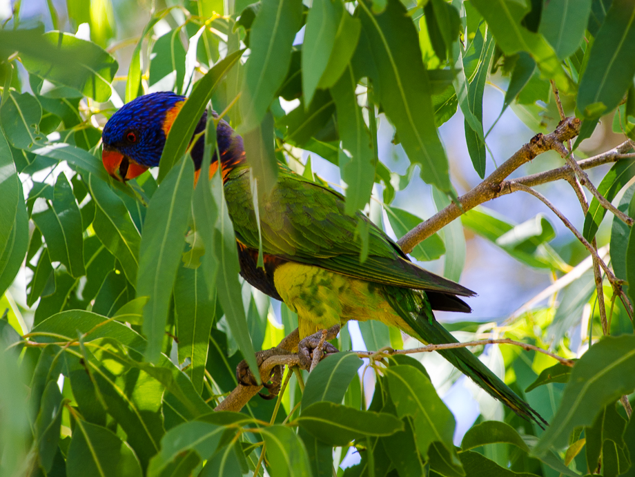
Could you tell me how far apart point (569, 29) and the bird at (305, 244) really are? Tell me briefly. 8.1 in
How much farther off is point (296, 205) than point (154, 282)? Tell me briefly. Looks like 6.0 in.
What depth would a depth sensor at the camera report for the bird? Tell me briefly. Depth: 19.0 in.
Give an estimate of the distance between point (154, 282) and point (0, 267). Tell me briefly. It's about 4.2 in.
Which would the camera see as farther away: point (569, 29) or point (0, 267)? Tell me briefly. Point (0, 267).
